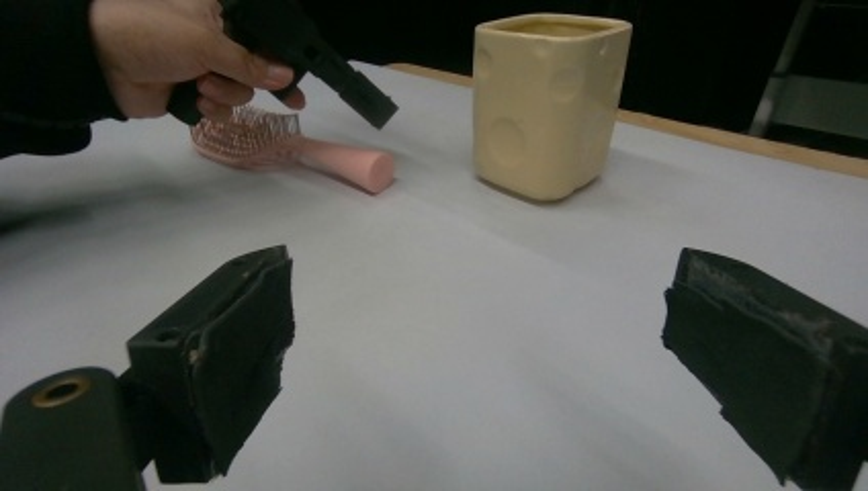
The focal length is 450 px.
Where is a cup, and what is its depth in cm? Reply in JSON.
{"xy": [549, 56], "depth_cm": 25.3}
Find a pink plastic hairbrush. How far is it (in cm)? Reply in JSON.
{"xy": [256, 142], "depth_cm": 38.3}
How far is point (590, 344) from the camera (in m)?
0.207
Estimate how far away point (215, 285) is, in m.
0.074
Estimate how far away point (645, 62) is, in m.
1.801
